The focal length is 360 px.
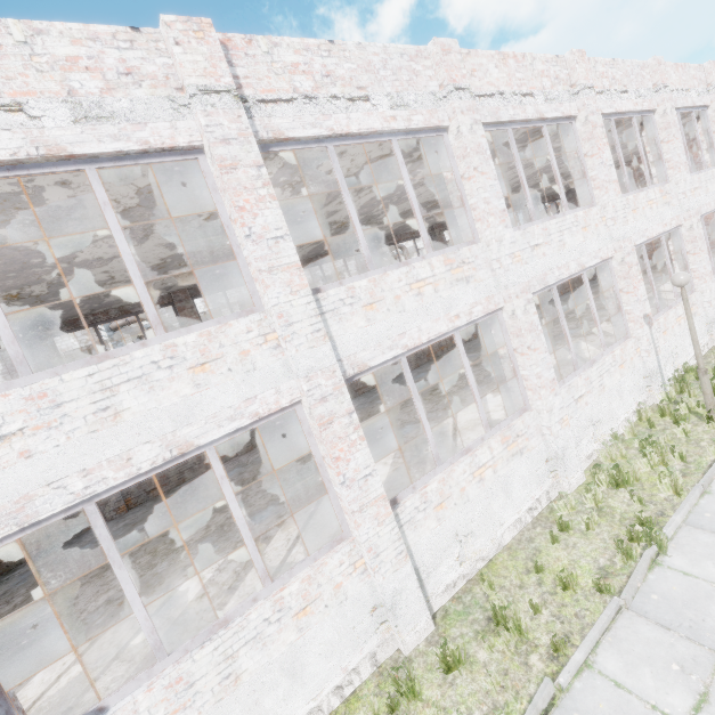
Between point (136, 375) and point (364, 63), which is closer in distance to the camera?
point (136, 375)

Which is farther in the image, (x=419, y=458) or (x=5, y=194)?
(x=419, y=458)

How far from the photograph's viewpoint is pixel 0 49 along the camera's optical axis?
373 cm

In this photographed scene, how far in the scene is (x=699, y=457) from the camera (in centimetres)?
717

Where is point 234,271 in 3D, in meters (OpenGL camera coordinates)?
(-4.66, 3.23, -13.84)

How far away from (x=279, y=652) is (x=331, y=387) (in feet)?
11.4

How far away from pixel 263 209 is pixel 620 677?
7.07 m

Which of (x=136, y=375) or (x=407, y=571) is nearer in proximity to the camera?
(x=136, y=375)

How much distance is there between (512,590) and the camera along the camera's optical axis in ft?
19.0

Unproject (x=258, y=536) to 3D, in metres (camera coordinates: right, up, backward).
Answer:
(-2.11, -3.82, -7.78)

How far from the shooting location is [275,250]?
478 centimetres

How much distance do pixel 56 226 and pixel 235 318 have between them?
3.85 metres

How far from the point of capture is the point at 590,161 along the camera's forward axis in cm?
897

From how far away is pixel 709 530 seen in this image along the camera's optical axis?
18.3ft

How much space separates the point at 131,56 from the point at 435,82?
4.89 m

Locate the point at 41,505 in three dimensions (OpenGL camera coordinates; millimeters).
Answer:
(-3166, -1488, -3675)

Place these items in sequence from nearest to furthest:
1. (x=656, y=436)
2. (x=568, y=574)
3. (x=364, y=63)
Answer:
(x=568, y=574) < (x=364, y=63) < (x=656, y=436)

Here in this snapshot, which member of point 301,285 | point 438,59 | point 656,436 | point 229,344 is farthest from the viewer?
point 656,436

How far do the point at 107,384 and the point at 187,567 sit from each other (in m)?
5.47

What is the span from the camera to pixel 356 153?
23.8ft

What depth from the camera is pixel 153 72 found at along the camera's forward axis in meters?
4.40

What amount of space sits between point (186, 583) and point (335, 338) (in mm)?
5740

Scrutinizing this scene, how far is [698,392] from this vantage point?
9450mm
